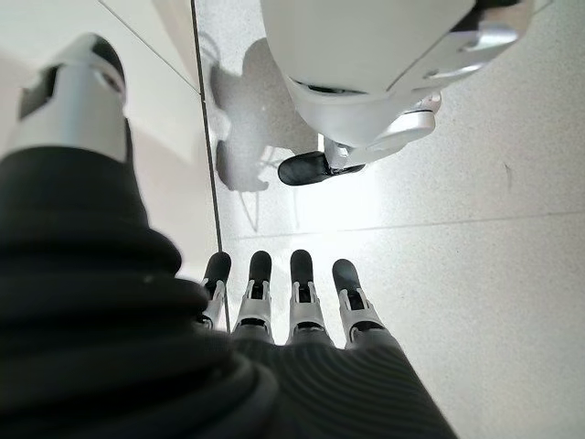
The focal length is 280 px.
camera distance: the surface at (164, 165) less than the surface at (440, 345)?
yep
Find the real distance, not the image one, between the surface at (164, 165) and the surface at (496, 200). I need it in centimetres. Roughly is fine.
They're about 65 cm apart.
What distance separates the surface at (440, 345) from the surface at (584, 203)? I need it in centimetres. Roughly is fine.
Around 42 cm.
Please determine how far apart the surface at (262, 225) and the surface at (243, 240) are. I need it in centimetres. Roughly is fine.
Somewhere around 5 cm.
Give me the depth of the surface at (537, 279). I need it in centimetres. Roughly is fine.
About 62 cm.
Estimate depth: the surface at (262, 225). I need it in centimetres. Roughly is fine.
62 cm.
